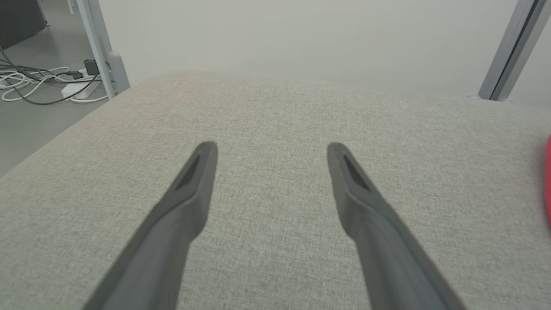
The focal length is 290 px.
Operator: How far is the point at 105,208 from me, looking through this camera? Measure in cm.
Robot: about 22.6 centimetres
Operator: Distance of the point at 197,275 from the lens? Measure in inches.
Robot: about 7.2 inches
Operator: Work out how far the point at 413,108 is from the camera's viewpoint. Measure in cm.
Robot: about 34.4 centimetres
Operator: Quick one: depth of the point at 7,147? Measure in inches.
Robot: about 35.5 inches
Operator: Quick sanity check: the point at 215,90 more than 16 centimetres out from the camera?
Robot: yes
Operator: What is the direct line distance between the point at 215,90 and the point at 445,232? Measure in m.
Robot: about 0.310 metres
